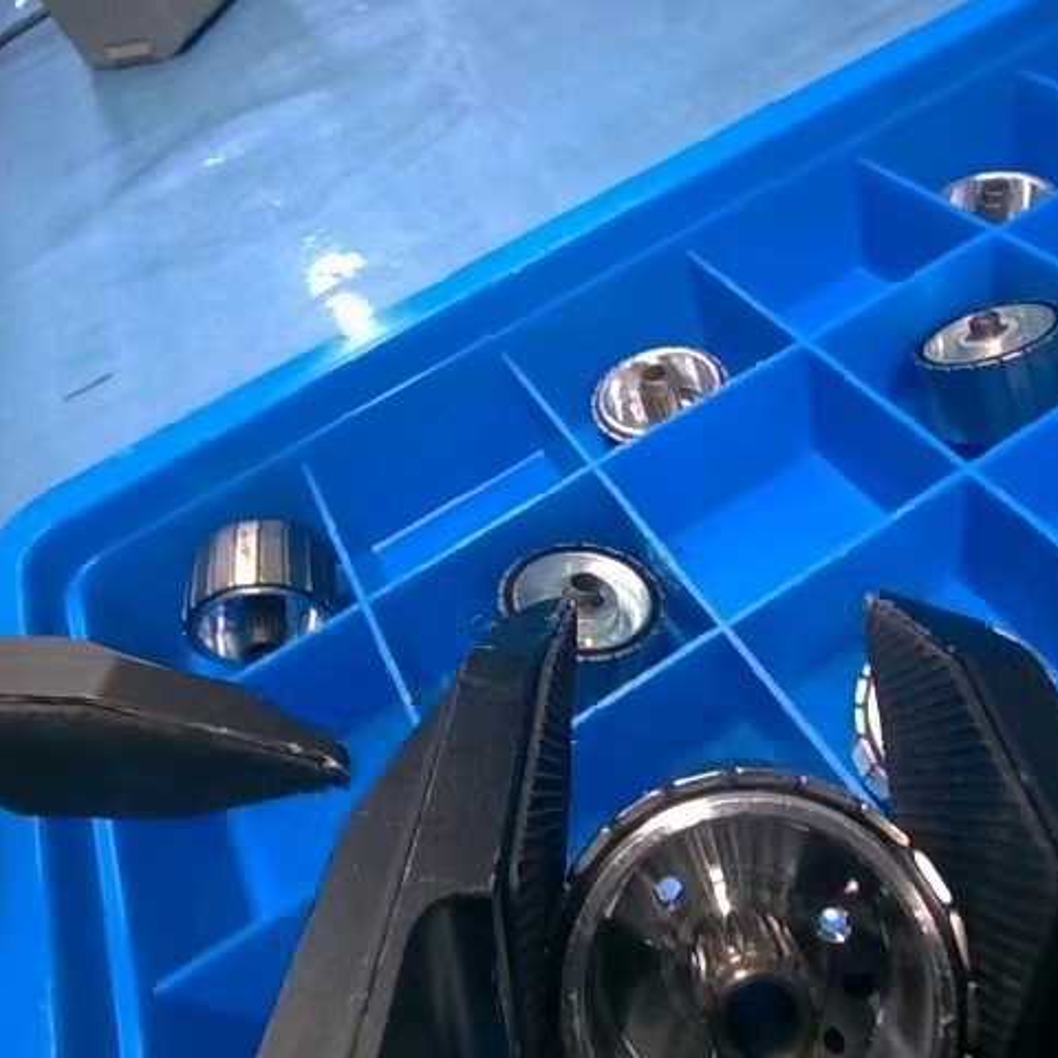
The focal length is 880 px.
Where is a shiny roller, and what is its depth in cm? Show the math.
Pixel: (761, 924)
Endpoints: (567, 913), (953, 913)
Span in the image = 953 - 567 = 386 px
Physical span ~ 3.2 cm
Depth = focal length * physical span / span in the image = 880 * 3.2 / 386 = 7.3 cm
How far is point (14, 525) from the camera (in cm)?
19.7
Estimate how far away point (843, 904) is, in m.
0.07
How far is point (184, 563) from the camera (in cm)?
21.0
